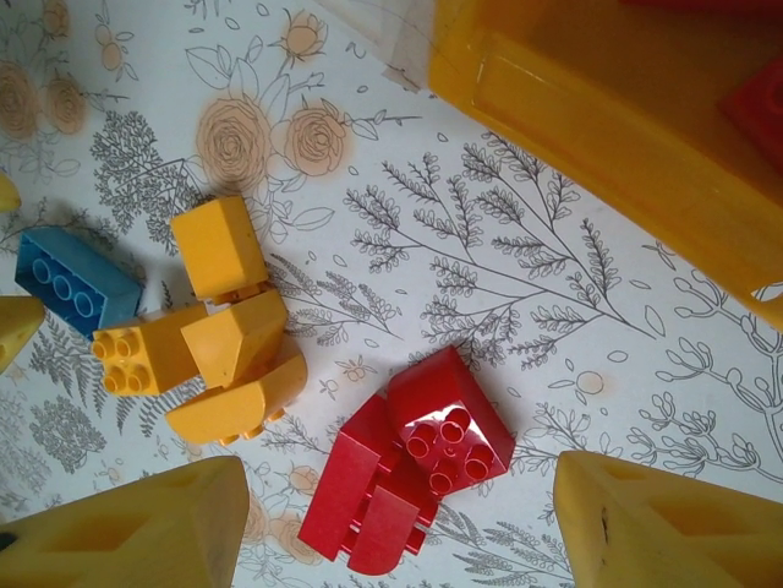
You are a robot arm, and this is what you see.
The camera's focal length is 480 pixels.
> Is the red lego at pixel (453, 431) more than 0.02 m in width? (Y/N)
Y
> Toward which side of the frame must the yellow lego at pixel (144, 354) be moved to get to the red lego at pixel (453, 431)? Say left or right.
Right
